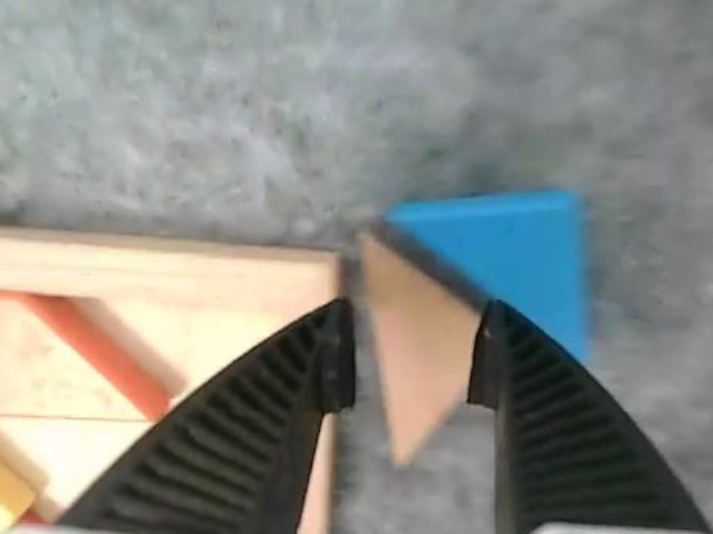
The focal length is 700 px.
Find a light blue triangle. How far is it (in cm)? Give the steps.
Position in the image: (513, 242)
Endpoints: (483, 290), (553, 191)
Apparent size = √((553 - 483)² + (290 - 191)²) = 121 px
Real size ≈ 2.3 cm
Depth = focal length · real size / apparent size = 700 · 2.3 / 121 = 13.3 cm
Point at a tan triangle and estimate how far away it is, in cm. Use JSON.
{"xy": [423, 325], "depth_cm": 14.0}
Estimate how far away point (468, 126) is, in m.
0.14
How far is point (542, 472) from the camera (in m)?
0.09
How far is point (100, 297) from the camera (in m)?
0.13
